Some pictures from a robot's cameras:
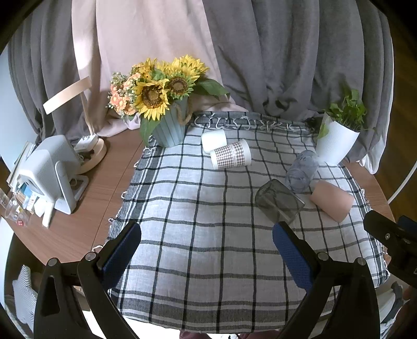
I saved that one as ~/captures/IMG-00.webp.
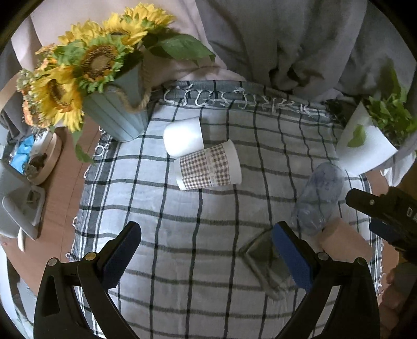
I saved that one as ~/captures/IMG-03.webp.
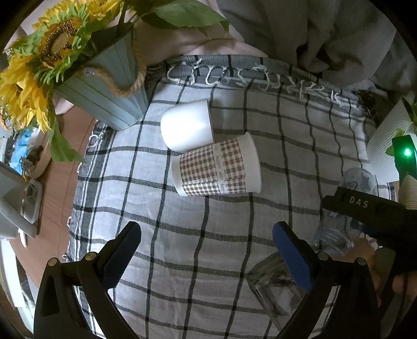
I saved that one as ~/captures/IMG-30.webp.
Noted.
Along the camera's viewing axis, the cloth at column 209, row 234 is eight inches out.
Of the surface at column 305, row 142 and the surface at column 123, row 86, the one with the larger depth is the surface at column 305, row 142.
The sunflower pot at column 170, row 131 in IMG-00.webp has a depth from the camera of eighteen inches.
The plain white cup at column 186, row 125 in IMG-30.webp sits seven inches from the camera.
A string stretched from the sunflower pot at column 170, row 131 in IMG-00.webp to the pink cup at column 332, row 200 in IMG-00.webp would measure eighteen inches.
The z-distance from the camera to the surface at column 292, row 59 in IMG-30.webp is eight inches.
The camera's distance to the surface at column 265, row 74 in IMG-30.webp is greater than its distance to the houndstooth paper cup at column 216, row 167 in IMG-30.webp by three inches.
